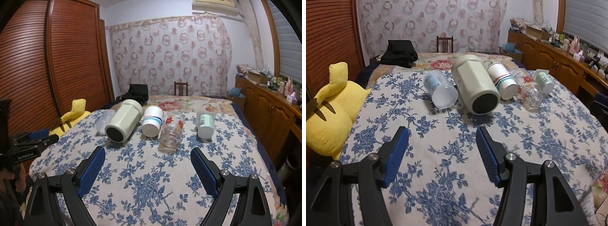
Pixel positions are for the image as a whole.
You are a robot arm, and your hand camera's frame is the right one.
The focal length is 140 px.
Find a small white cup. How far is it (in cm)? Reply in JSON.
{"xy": [544, 80], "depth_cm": 33.7}
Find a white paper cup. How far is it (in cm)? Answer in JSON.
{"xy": [502, 81], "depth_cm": 31.2}
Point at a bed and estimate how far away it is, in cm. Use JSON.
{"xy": [451, 139], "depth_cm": 23.2}
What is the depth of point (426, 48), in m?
2.060
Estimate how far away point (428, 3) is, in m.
1.696
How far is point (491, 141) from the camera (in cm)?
9.2
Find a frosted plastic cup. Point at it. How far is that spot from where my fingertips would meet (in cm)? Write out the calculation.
Where the fingertips would meet: pixel (443, 129), depth ≈ 13.1 cm
Frosted plastic cup: pixel (441, 88), depth ≈ 28.1 cm
Ahead = object depth - fingertip depth = 28.1 - 13.1 = 15.0 cm
Right of the fingertips ≈ -0.4 cm
Down from the fingertips ≈ -4.5 cm
Distance = sqrt(ahead^2 + right^2 + down^2) = sqrt(15.0^2 + (-0.4)^2 + (-4.5)^2) = 15.7 cm
